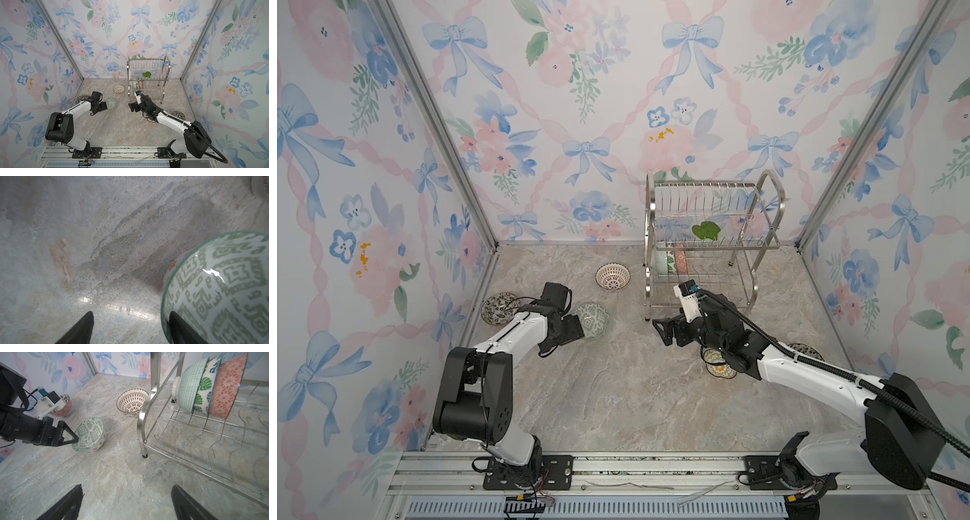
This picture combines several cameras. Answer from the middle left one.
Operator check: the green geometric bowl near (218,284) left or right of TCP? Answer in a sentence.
To grasp the green geometric bowl near (218,284), the jaws have to slide right.
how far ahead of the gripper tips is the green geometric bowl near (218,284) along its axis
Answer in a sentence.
In the pointing direction, the distance still to close between the jaws and the green geometric bowl near (218,284) is 2.9 centimeters.
